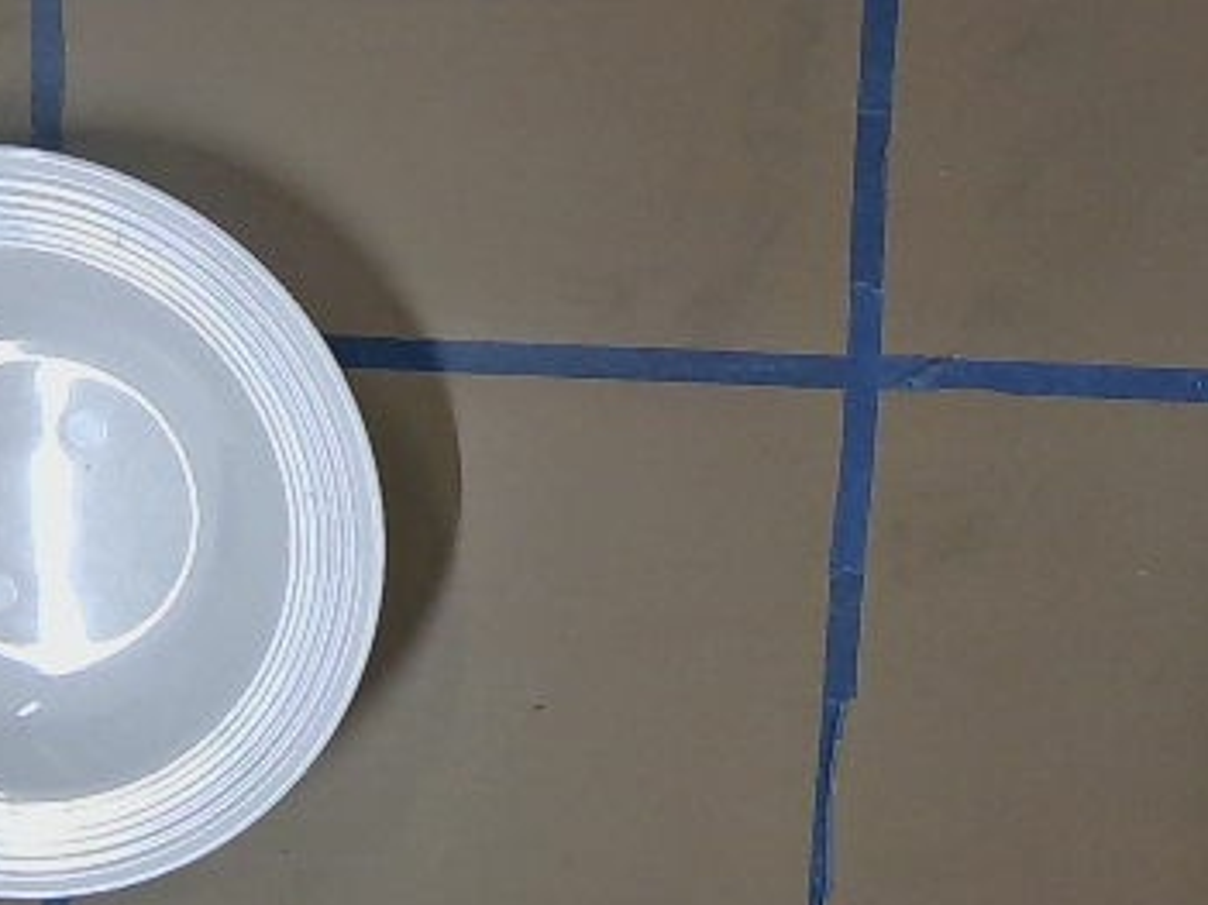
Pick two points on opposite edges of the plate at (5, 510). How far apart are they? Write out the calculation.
Real size ≈ 22.4 cm
Edges: (3, 149), (3, 896)
Apparent size = 896 − 149 = 747 px
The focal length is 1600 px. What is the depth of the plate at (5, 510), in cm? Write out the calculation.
Distance = focal length × real size ÷ apparent size = 1600 × 22.4 ÷ 747 = 48.0 cm
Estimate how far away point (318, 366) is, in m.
0.448
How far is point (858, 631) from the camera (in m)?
0.492
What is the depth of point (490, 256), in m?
0.477
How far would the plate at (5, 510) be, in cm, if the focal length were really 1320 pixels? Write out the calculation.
Distance = focal length × real size ÷ apparent size = 1320 × 22.4 ÷ 747 = 39.6 cm
